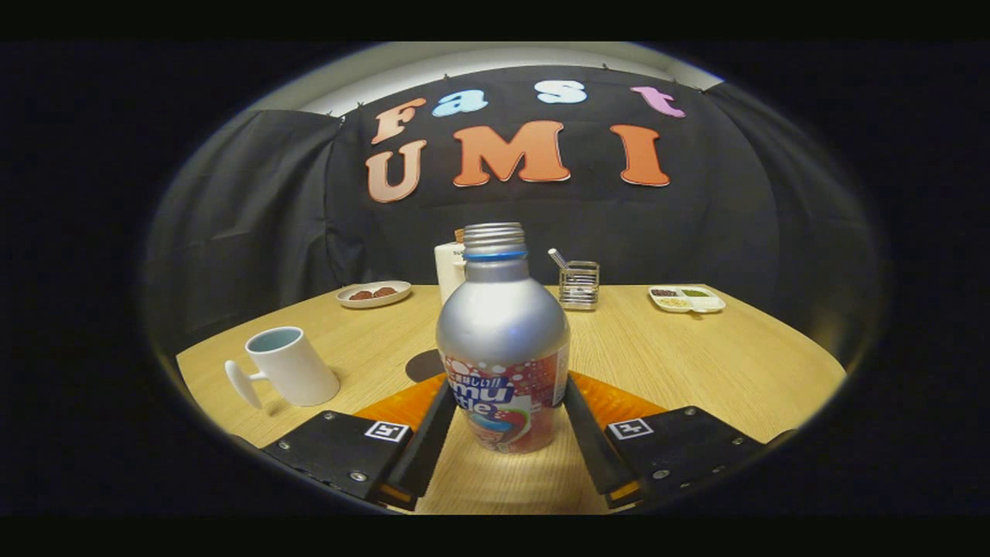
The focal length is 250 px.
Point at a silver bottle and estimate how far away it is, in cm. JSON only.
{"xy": [503, 332], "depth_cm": 10.2}
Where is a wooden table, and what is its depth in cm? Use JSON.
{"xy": [695, 363], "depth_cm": 23.6}
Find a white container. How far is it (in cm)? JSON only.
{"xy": [449, 269], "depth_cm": 47.4}
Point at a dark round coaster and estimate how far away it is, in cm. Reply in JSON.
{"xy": [425, 363], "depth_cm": 30.3}
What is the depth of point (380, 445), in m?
0.063
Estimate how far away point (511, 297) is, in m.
0.109
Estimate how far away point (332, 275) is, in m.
0.944
